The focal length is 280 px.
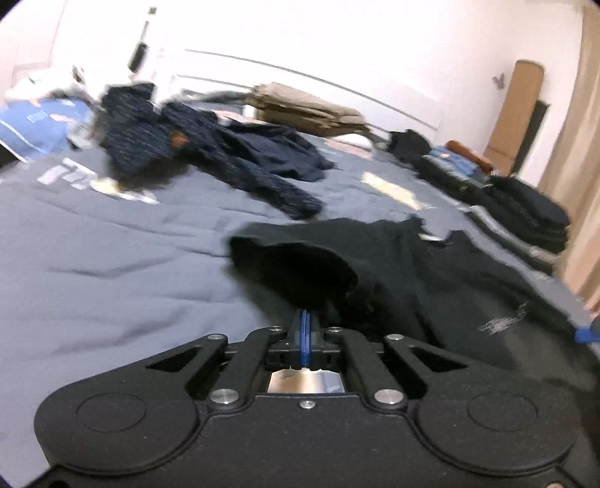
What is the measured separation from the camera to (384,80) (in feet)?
4.925

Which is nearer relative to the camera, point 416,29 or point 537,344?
point 537,344

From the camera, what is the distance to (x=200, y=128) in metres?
0.459

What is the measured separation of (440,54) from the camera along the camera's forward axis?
4.785 feet

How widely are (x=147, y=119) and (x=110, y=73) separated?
5.112 ft

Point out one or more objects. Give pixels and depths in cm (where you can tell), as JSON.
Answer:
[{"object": "navy patterned garment", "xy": [156, 139], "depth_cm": 35.6}, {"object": "black T-shirt", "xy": [413, 271]}]

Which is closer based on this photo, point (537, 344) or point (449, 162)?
point (537, 344)

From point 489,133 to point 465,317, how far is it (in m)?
2.198

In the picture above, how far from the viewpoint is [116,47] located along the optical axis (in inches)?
43.46

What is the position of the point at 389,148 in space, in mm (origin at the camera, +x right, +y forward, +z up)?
(509, 1635, 622)

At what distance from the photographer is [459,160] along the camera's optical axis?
3.489ft

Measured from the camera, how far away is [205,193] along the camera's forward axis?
39.2 cm

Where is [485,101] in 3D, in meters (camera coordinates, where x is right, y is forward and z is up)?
(1.404, 1.674, 1.159)

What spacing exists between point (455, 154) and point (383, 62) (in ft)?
2.792

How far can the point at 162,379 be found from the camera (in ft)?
0.205

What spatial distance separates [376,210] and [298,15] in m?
1.440

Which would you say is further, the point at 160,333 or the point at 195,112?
the point at 195,112

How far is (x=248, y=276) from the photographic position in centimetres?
26.4
